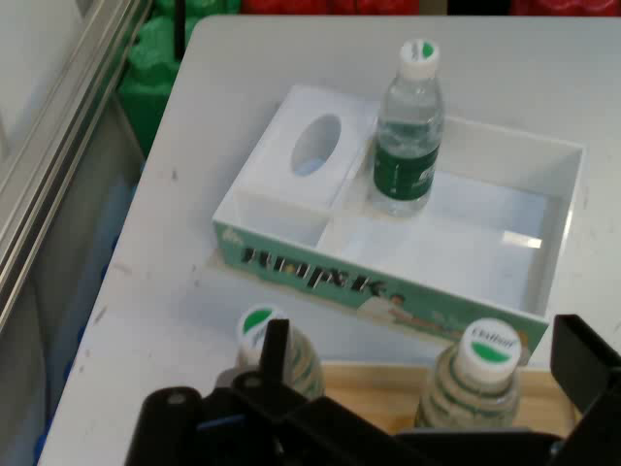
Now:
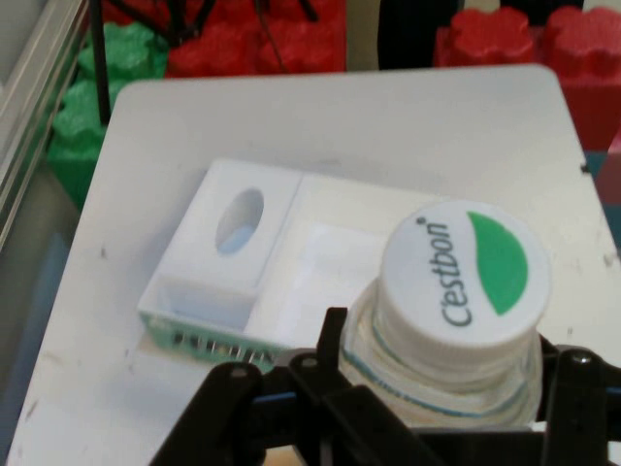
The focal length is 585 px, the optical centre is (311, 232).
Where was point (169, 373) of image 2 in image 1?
[236, 290]
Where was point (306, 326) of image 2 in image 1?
[375, 252]
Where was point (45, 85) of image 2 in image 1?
[122, 18]
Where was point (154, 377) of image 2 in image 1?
[221, 292]
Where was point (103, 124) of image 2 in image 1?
[177, 59]
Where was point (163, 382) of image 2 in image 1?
[230, 298]
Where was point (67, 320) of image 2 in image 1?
[138, 235]
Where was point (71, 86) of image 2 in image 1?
[147, 22]
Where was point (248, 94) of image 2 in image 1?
[324, 32]
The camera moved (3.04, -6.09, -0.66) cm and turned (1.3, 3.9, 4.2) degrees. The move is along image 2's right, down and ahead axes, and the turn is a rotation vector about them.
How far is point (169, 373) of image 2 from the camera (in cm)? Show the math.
Same point in image 1: (236, 290)
Lens distortion: small
Without the rotation = (236, 290) rotated by (-1.3, -3.9, -4.2) degrees = (200, 311)
Shift in y = 311 - 373 = -62 px
Pixels from centre = 311 - 232 = 79 px
Depth = (focal length * move down - pixels from centre * move ahead) / shift = (585 * (-6.09) - 79 * (-0.66)) / (-62) = (-3562.65 - (-52.14)) / (-62) = -3510.51 / (-62) = 56.6 cm
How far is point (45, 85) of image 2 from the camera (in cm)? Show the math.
Same point in image 1: (122, 18)
Lens distortion: small
Without the rotation = (122, 18) rotated by (-1.3, -3.9, -4.2) degrees = (64, 44)
Shift in y = 44 - 85 = -41 px
Pixels from centre = 44 - 232 = -188 px
Depth = (focal length * move down - pixels from centre * move ahead) / shift = (585 * (-6.09) - (-188) * (-0.66)) / (-41) = (-3562.65 - 124.08) / (-41) = -3686.73 / (-41) = 89.9 cm
